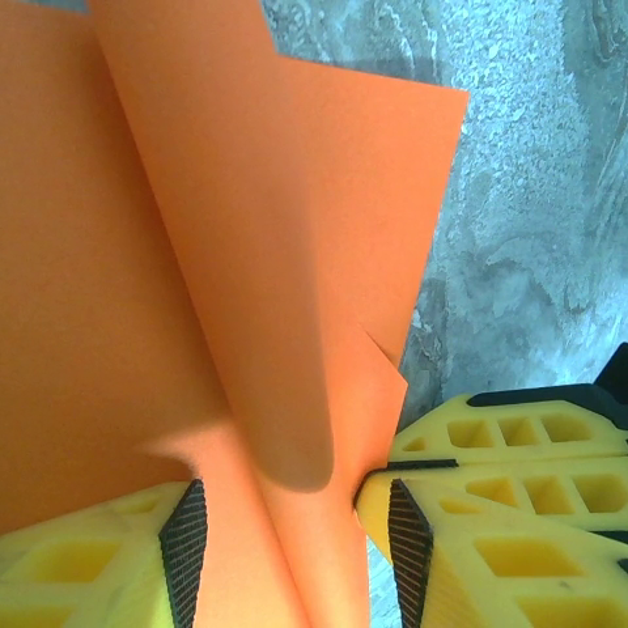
If I'm the end effector, what's the offset to the paper @ (257, 262) from my fingertips in inches?
left by 0.2 in, up by 1.8 in, forward by 0.0 in

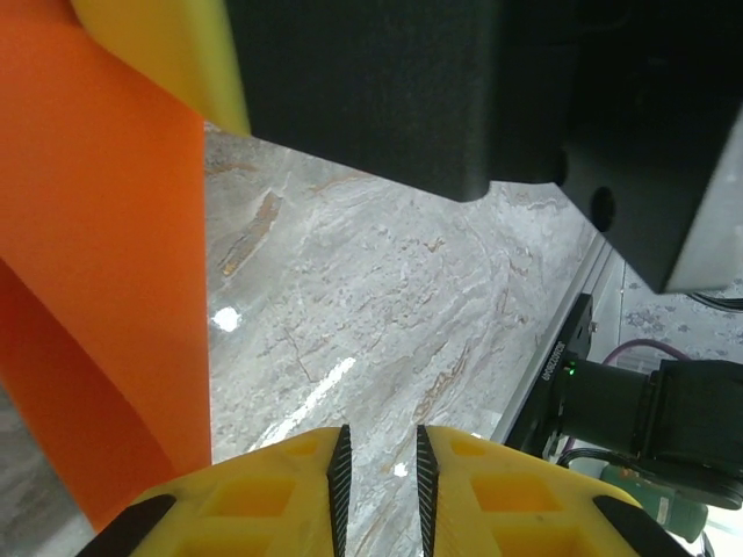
If I'm the end effector, what's the offset to the paper @ (106, 290) from my fingertips in inches?
left by 2.0 in, up by 1.3 in, forward by 0.2 in

